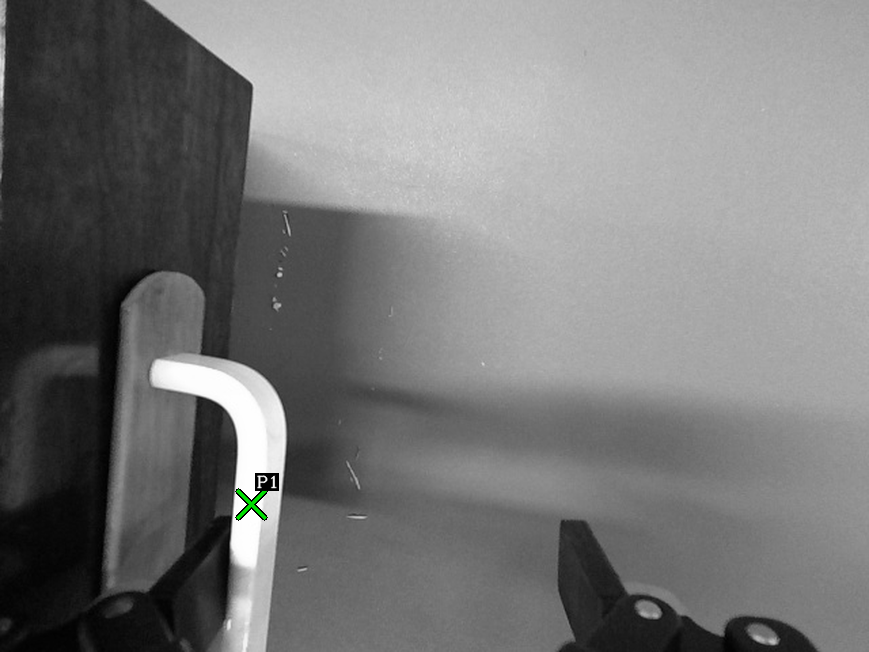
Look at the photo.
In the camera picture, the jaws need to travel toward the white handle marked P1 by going up.
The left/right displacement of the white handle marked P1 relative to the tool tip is 0.036 m left.
